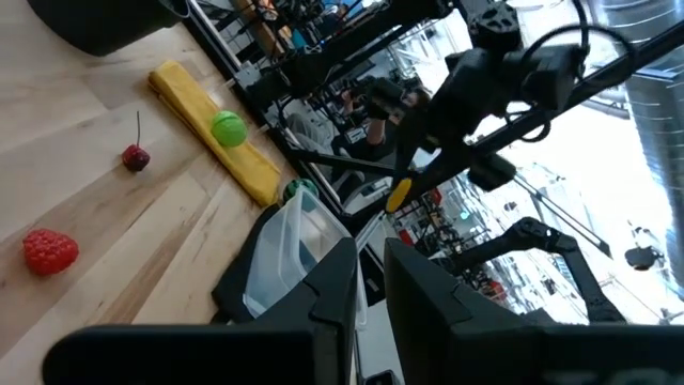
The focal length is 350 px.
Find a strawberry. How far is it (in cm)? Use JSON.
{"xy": [50, 251], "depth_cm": 19.8}
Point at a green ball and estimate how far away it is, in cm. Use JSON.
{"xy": [228, 127], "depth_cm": 48.4}
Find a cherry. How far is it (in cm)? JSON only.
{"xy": [136, 157], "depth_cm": 31.3}
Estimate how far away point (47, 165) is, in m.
0.24
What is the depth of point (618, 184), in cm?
352.7
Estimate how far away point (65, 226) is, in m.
0.23
